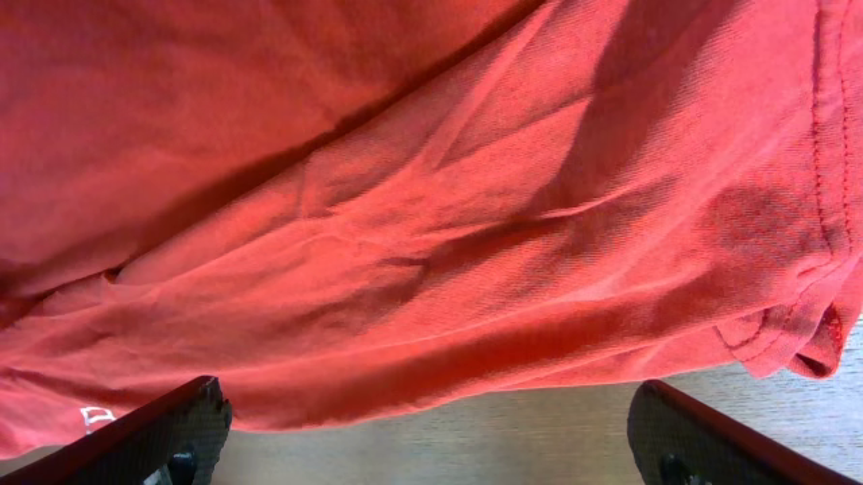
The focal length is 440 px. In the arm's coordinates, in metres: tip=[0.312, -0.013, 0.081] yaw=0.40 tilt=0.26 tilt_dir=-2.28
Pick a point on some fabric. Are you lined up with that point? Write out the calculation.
Fabric: pixel (382, 208)
Spot straight below the gripper: (483, 216)
Gap right in the image ≈ -0.040 m
Gap up in the image ≈ 0.001 m
Image right, in the arm's axes = (cos(yaw), sin(yaw)) = (cos(0.40), sin(0.40)) = (0.921, 0.389)
Image up, in the arm's axes = (-sin(yaw), cos(yaw)) = (-0.389, 0.921)
Move = gap right × image right + gap up × image up = -0.040 × (0.921, 0.389) + 0.001 × (-0.389, 0.921) = (-0.037, -0.015) m
Goal = tip + move = (0.312, -0.013) + (-0.037, -0.015) = (0.275, -0.028) m
Distance to move = √((-0.037)² + (-0.015)²) = 0.040 m
Lined up (within 0.02 m)? 0.040 ≥ 0.02, so no
